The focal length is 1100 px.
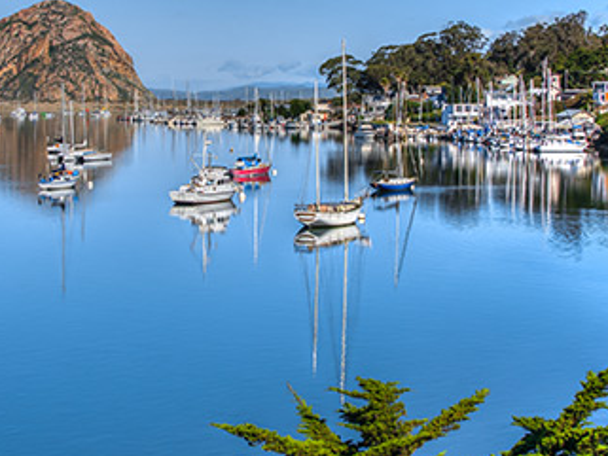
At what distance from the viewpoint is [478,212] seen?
253ft

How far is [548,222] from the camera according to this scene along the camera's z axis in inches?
2811

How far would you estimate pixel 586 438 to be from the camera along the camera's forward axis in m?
16.1

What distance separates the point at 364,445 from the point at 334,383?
1693 cm

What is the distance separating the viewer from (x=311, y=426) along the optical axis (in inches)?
654

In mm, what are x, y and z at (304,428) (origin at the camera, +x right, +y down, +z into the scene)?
(-1, 3059, 16813)

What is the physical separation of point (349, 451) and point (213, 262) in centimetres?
4088

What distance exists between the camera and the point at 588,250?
59.4 meters

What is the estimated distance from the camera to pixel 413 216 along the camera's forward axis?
7557cm

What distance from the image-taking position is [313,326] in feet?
137

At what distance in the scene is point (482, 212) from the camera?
7708 cm

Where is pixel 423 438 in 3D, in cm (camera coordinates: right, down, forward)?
(180, 318, 1670)

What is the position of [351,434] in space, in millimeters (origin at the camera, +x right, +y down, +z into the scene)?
(1199, 5232, 27984)

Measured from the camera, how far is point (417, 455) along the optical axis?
1018 inches
